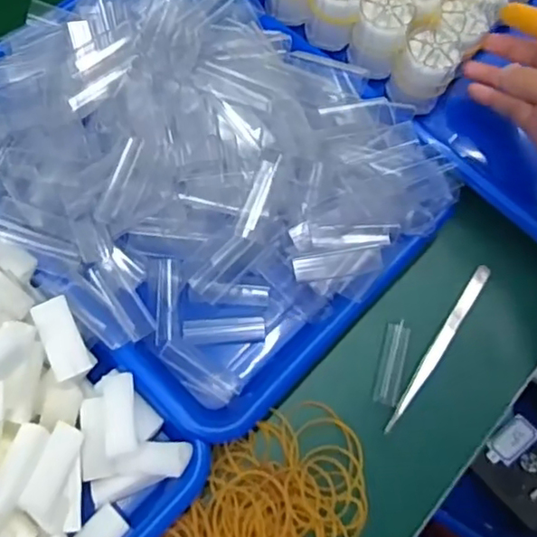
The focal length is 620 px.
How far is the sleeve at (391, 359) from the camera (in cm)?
41.2
